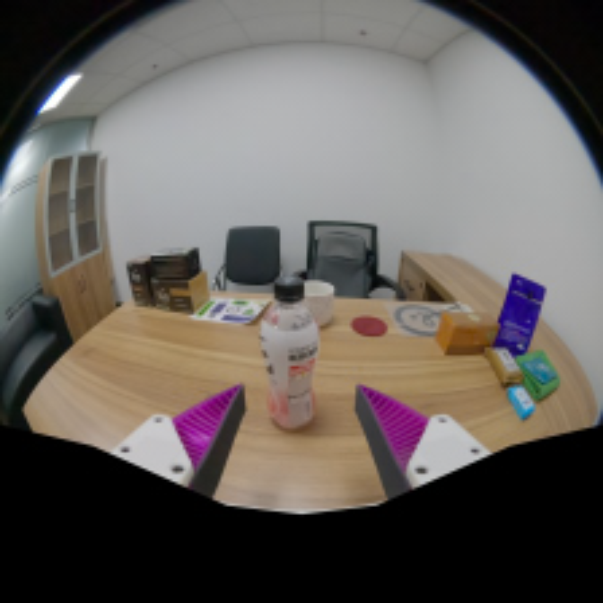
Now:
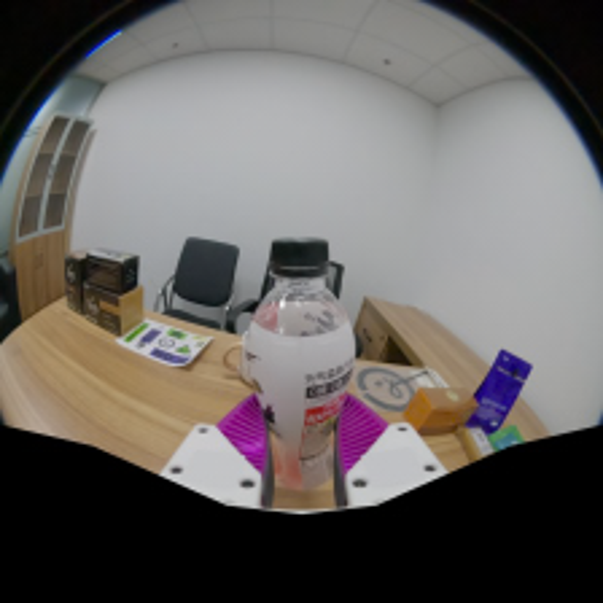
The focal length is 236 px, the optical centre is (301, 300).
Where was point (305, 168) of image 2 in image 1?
[321, 143]
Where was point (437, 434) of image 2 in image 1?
[465, 354]
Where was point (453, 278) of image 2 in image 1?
[479, 222]
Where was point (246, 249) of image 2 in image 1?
[285, 228]
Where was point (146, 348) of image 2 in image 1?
[217, 316]
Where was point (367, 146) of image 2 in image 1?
[372, 112]
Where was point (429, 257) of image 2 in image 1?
[455, 204]
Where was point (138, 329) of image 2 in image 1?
[207, 306]
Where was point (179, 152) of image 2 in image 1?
[198, 155]
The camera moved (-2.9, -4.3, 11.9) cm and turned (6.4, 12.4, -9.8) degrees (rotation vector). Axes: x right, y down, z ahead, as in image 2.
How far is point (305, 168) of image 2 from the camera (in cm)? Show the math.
Match in image 1: (321, 143)
Lens distortion: too large to triangulate
Estimated depth: about 143.9 cm
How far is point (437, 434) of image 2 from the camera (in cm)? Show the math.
Match in image 1: (465, 354)
Lens distortion: too large to triangulate
Estimated depth: about 35.7 cm
